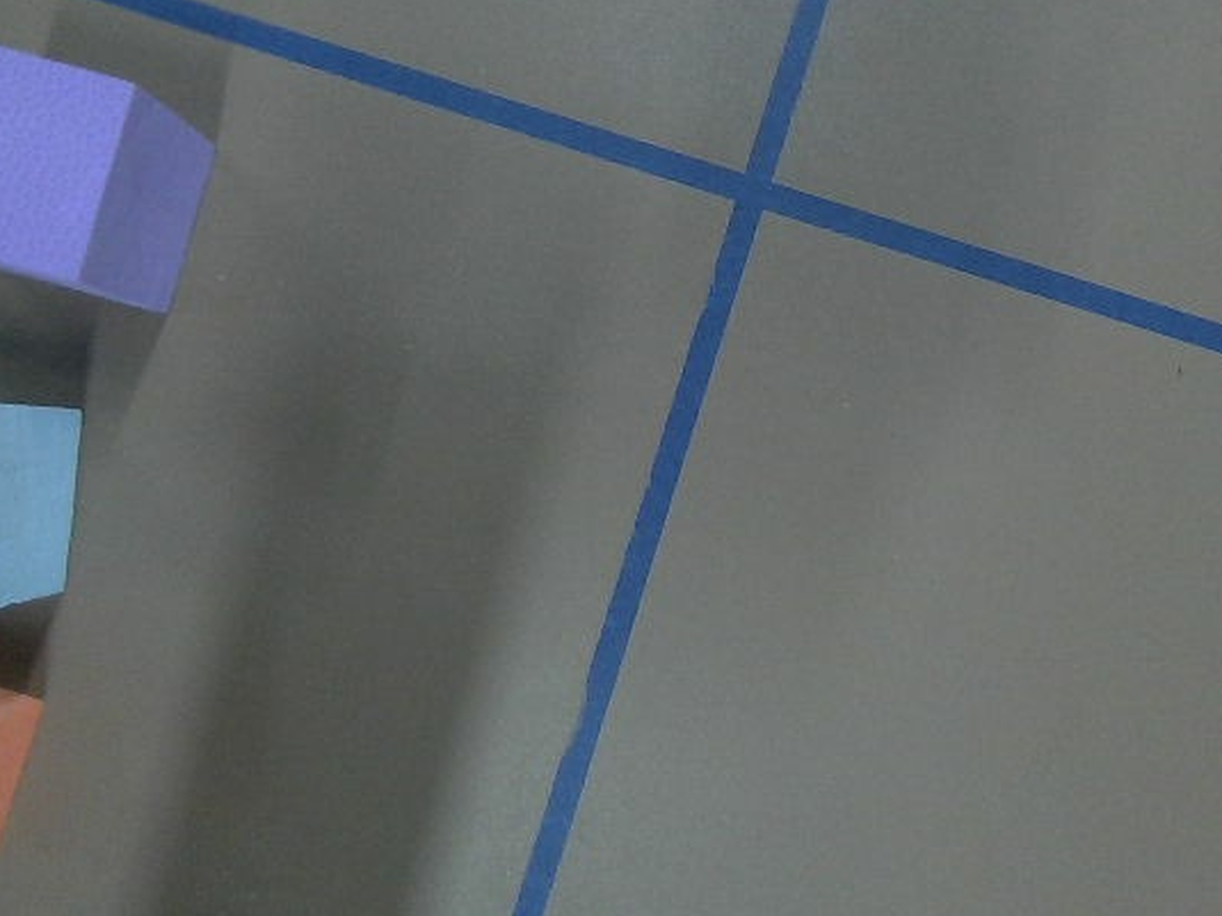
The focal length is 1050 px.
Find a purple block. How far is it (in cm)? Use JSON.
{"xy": [74, 177], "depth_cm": 30.2}
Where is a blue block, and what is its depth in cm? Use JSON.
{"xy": [10, 455], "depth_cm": 31.5}
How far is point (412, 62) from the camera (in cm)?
36.8
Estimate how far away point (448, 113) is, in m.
0.368
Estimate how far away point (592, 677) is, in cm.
36.4
